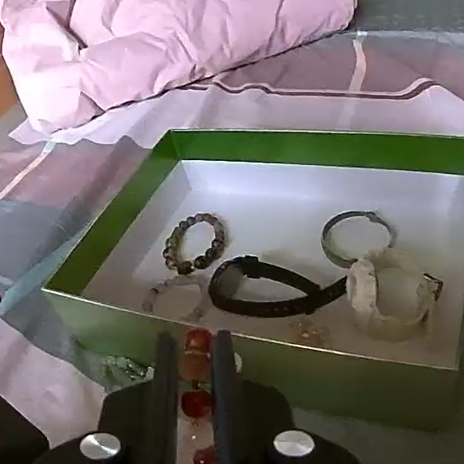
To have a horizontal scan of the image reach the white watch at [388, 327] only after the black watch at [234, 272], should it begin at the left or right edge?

Left

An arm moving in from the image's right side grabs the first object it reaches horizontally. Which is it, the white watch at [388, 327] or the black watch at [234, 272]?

The white watch

